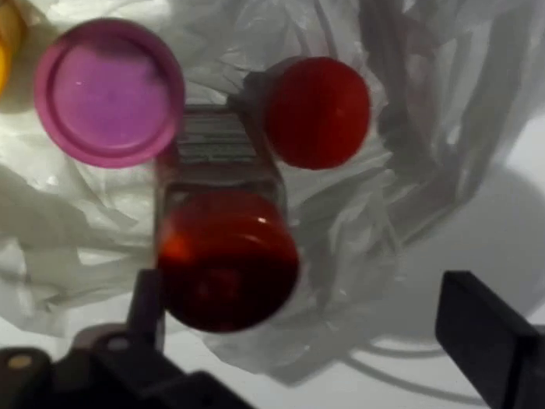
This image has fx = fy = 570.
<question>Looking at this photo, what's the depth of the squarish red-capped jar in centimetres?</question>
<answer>15.8 centimetres</answer>
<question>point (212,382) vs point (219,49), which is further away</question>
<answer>point (219,49)</answer>
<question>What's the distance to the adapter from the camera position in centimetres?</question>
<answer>This photo doesn't show any adapter.</answer>
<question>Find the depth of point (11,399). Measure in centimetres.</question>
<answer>9.3 centimetres</answer>
